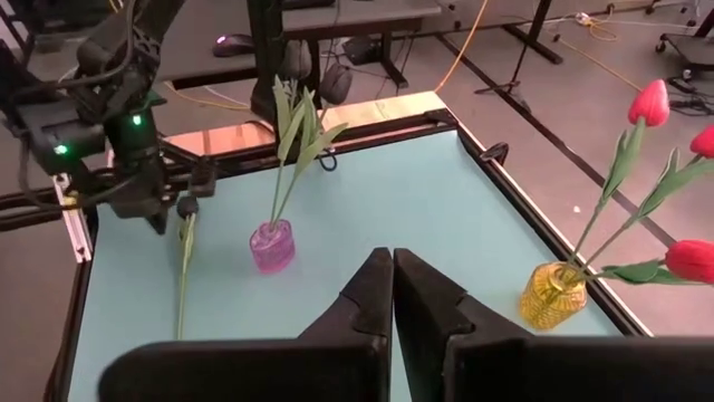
<question>Tell me the distance from the viewpoint to point column 241, row 204.
a) 26 in b) 42 in</question>
<answer>a)</answer>
<question>Of the two, point column 315, row 184 and point column 269, row 329, which one is farther back?
a) point column 315, row 184 b) point column 269, row 329</question>
<answer>a)</answer>
<question>What is the distance between the camera and point column 669, row 50?
a) 128 in b) 428 in c) 70 in d) 235 in</question>
<answer>a)</answer>
<question>I need to know which of point column 627, row 209 and point column 54, row 48 is farther from the camera.
a) point column 627, row 209 b) point column 54, row 48</question>
<answer>b)</answer>
<question>What's the range from the camera to point column 262, row 250?
a) 21 in b) 44 in</question>
<answer>a)</answer>
<question>Based on this photo, what's the distance between point column 315, row 184 and point column 269, row 329?
a) 7 in b) 11 in</question>
<answer>b)</answer>
